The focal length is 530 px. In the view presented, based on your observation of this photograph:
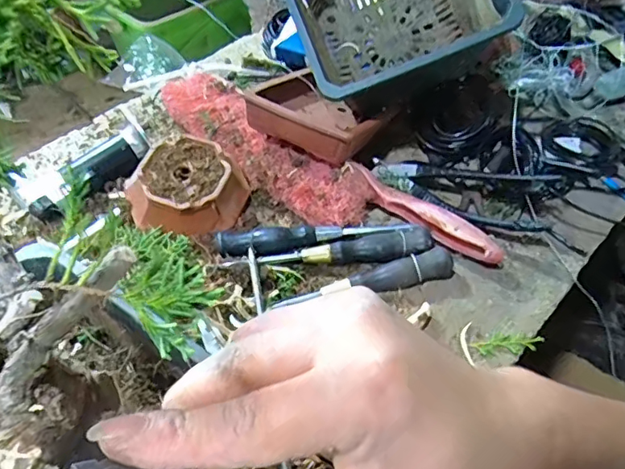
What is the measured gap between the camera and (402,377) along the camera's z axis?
0.538 ft

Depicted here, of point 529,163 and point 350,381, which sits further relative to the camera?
point 529,163

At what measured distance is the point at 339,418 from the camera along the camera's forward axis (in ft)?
0.53

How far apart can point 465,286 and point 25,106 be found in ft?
5.44

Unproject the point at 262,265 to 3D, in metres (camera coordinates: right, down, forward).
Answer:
(-0.041, 0.026, 0.439)

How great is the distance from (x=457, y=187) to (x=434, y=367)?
33.4cm

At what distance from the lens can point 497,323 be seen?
410mm

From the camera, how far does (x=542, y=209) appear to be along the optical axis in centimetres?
48.6

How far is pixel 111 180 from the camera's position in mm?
506

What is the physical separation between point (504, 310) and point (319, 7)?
36.8 cm

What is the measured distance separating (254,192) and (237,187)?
0.77 inches

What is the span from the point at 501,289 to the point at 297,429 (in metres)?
0.31

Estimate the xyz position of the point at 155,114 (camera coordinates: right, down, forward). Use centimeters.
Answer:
(-17.3, -13.3, 59.1)

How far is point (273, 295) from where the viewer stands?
427 millimetres

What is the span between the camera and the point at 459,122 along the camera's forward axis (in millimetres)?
564

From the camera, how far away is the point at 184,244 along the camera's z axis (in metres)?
0.42

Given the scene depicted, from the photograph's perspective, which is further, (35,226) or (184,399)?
(35,226)

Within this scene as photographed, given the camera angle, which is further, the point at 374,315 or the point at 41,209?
the point at 41,209

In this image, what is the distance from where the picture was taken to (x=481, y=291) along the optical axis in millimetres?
430

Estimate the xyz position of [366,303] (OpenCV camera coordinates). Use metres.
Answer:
(0.019, 0.025, 0.191)

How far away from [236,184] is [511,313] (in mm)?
256

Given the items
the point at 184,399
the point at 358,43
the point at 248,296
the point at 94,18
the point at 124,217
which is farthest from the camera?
the point at 94,18

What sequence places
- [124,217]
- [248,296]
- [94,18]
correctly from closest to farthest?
[248,296] < [124,217] < [94,18]
